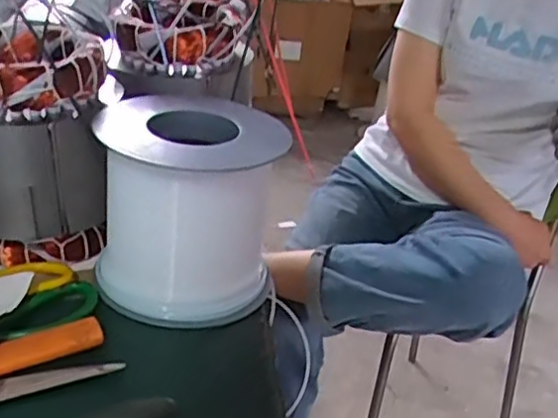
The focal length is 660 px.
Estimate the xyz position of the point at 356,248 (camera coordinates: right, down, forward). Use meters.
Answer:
(0.111, 0.056, 0.955)

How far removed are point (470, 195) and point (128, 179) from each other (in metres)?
0.866

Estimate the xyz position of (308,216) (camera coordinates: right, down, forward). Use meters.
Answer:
(0.055, 0.014, 1.225)

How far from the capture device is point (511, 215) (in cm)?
119.8

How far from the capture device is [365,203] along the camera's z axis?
4.148ft

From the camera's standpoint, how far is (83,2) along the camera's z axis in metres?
0.883

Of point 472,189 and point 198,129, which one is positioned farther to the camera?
point 472,189

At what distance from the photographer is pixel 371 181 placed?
4.229ft

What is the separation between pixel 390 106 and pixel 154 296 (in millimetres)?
1027

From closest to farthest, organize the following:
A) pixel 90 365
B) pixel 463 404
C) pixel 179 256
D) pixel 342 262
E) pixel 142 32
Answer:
pixel 90 365
pixel 179 256
pixel 142 32
pixel 342 262
pixel 463 404

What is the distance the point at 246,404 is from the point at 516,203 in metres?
0.825

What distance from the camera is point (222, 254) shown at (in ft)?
1.682

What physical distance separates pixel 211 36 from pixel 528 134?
2.028ft

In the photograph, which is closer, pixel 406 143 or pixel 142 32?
pixel 142 32

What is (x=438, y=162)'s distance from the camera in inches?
47.98

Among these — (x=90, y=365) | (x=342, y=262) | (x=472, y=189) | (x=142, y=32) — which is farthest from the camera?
(x=472, y=189)

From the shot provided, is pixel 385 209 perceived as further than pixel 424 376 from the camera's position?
No

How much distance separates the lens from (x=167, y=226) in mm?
509

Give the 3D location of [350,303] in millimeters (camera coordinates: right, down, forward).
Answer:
(93, 124, 872)

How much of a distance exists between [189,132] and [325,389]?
1.105 metres

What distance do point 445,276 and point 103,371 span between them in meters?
0.481

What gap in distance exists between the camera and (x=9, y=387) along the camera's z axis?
1.452ft

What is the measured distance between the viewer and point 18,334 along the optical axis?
0.483 meters
